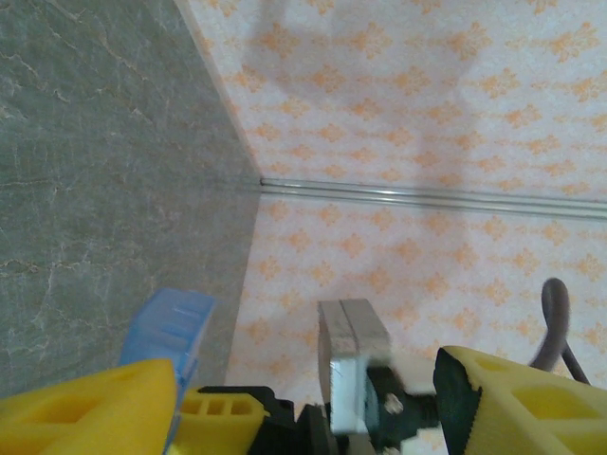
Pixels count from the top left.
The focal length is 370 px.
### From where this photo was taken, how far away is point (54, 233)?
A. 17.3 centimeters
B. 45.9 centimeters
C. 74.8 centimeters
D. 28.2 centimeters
D

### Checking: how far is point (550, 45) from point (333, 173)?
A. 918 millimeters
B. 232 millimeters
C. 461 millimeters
C

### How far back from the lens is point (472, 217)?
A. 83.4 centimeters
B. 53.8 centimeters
A

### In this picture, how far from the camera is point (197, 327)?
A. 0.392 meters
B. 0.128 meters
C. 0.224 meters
B

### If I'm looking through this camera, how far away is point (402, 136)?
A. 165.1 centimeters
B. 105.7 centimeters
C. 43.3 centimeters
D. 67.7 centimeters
D

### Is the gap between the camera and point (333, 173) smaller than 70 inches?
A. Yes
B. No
A

